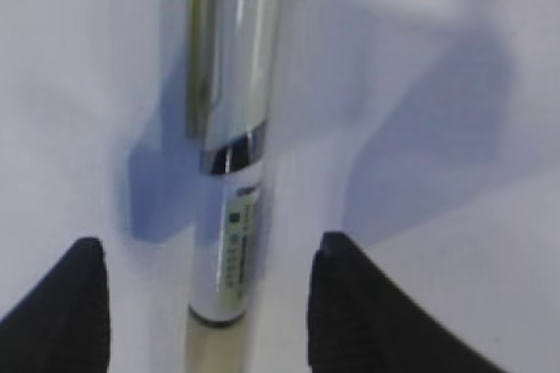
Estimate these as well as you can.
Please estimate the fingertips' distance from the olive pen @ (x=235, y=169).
18 mm.
